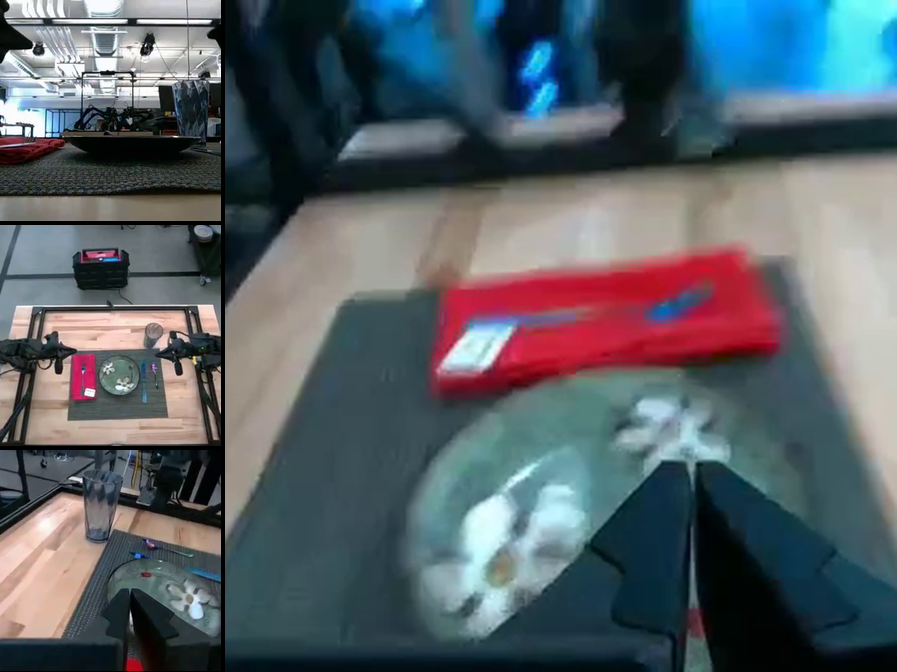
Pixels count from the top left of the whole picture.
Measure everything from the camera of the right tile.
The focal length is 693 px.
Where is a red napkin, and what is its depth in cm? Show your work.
Position in the image: (610, 320)
Edges: (437, 342), (772, 299)
Size in pixels = sqrt((772 - 437)^2 + (342 - 299)^2) = 338 px
True size: about 24.5 cm
Depth = focal length * true size / size in pixels = 693 * 24.5 / 338 = 50.2 cm
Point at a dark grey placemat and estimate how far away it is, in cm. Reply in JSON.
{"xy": [282, 460], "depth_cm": 43.9}
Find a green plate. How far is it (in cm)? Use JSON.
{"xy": [522, 521], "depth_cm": 37.8}
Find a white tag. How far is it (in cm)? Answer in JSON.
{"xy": [474, 350], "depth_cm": 48.7}
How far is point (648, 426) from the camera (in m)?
0.423
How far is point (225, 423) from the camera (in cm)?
47.2
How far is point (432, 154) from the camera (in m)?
0.782
